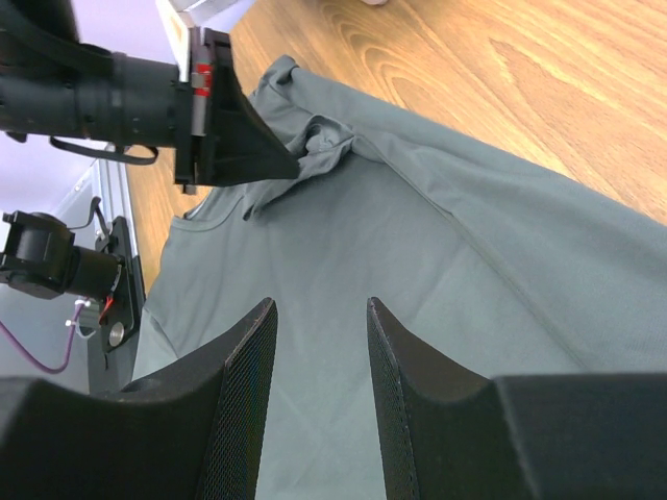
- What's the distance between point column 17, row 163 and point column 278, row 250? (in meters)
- About 0.571 m apart.
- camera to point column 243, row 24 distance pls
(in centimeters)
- Its depth is about 57.9 cm.
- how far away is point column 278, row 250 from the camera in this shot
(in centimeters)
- Point column 278, row 250 sits about 40.2 cm away.
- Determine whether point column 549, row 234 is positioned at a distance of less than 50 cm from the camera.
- yes
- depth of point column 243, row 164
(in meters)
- Roughly 0.313 m from the viewpoint.
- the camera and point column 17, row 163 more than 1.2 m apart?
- no
